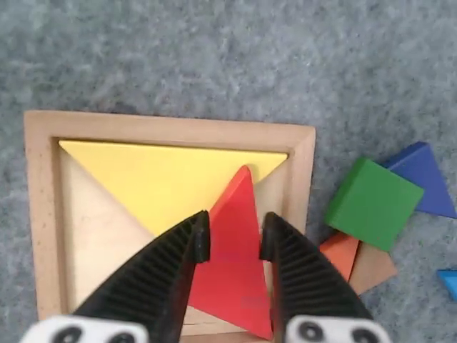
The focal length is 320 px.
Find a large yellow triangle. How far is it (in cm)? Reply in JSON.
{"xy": [165, 175], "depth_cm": 14.2}
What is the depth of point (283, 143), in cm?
14.7
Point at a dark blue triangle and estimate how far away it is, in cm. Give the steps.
Position in the image: (421, 175)
Edges: (403, 149), (436, 215)
Size in pixels = sqrt((436 - 403)^2 + (215 - 149)^2) = 74 px
True size ≈ 4.0 cm
Depth = focal length * true size / size in pixels = 320 * 4.0 / 74 = 17.3 cm
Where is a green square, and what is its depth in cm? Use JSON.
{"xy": [373, 202], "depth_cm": 15.2}
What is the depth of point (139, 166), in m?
0.139
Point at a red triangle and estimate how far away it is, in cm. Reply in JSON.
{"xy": [235, 286], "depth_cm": 15.0}
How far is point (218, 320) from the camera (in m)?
0.170
